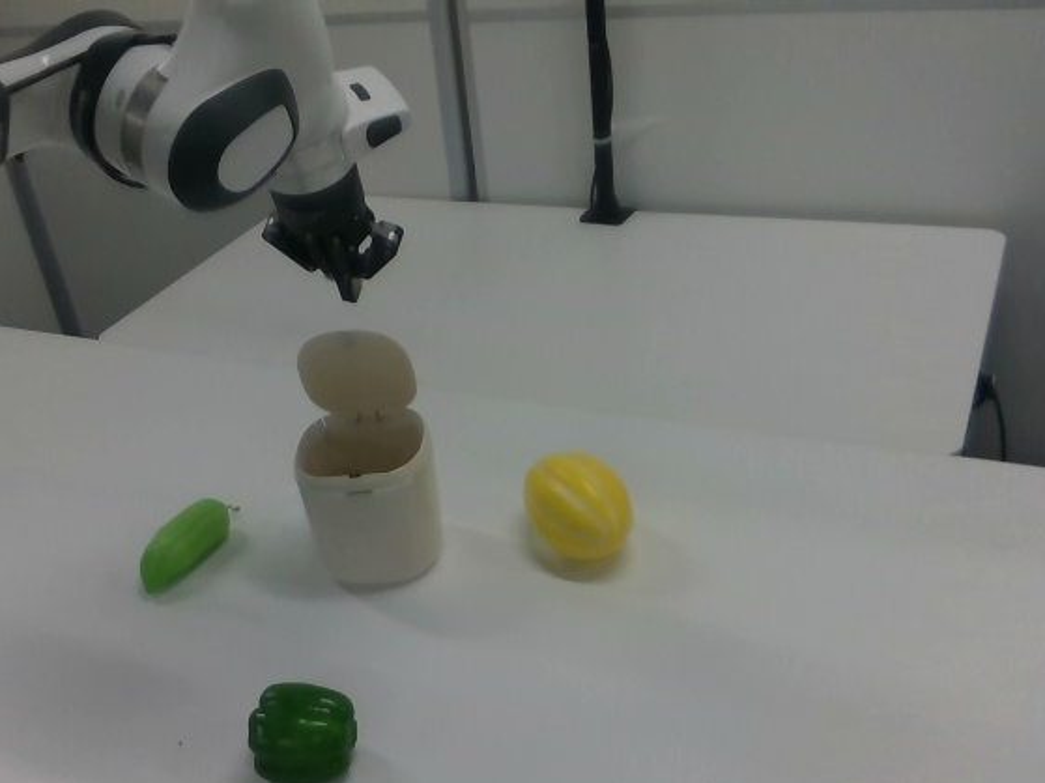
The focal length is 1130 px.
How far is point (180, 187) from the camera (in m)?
0.769
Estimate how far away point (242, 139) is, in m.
0.764
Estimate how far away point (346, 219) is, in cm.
93.9
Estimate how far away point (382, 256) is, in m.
0.987
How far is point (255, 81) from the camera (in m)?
0.766
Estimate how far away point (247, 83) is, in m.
0.763
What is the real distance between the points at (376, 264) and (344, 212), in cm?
7.7
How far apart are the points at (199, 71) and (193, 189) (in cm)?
7.6
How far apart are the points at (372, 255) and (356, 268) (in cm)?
3.4
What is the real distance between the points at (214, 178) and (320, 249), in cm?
23.0
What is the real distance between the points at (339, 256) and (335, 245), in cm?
1.9
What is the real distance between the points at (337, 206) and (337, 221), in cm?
1.5
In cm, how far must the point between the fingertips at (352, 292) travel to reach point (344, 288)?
2.0
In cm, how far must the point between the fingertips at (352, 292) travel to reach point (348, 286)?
2.7
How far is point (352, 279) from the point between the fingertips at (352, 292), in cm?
3.3
